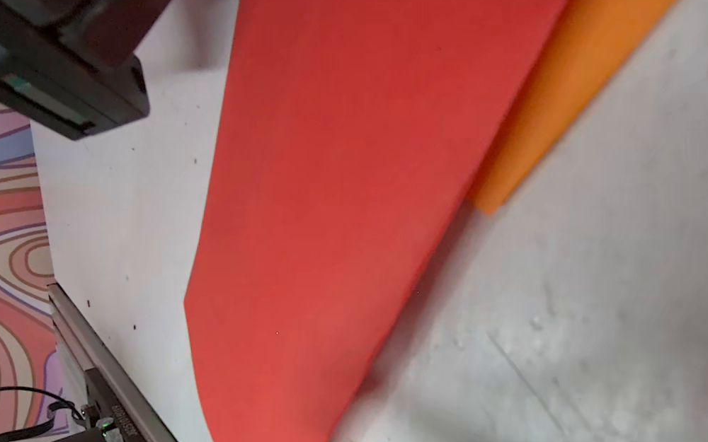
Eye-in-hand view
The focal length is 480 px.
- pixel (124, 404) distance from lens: 32.1 cm.
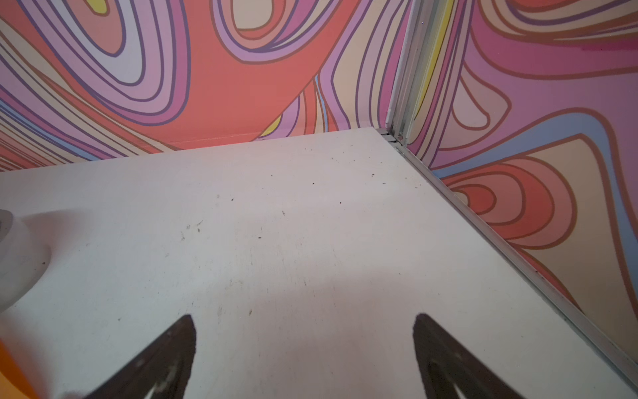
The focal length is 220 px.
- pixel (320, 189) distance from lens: 30.9 cm.
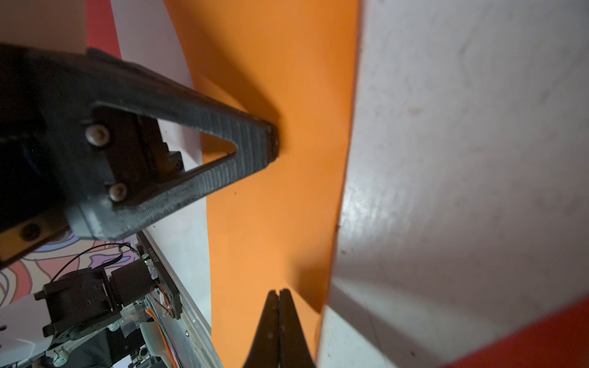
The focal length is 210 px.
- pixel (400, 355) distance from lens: 7.5 cm.
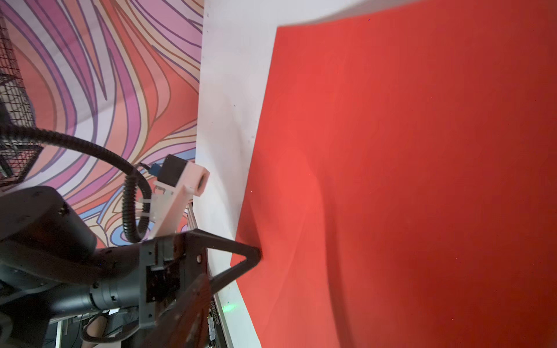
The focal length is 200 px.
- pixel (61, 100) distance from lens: 37.6 cm.
